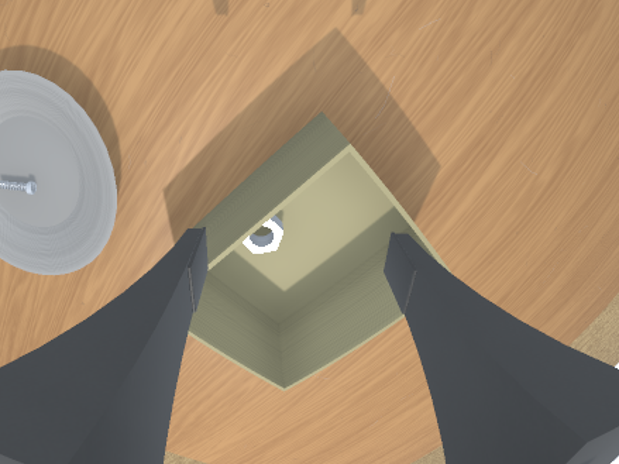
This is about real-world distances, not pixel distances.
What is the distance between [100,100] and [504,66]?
27.6 centimetres

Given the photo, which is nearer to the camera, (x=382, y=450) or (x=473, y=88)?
(x=473, y=88)

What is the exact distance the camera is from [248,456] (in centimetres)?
43.6

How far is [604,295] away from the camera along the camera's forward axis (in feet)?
1.269

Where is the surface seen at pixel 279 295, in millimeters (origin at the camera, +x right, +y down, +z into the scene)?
(-23, 50, 282)

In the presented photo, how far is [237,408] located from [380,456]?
0.914 feet

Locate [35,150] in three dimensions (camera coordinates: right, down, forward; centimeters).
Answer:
(-18.6, -5.3, 19.2)

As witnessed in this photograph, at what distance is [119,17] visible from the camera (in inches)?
6.50

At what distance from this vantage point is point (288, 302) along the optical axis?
0.287 m

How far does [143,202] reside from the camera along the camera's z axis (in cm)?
22.9

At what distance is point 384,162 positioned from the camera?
24.0cm

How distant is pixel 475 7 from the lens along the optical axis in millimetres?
192

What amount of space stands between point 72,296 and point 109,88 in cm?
18.4

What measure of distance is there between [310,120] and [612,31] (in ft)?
0.958

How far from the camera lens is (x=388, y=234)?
0.876ft
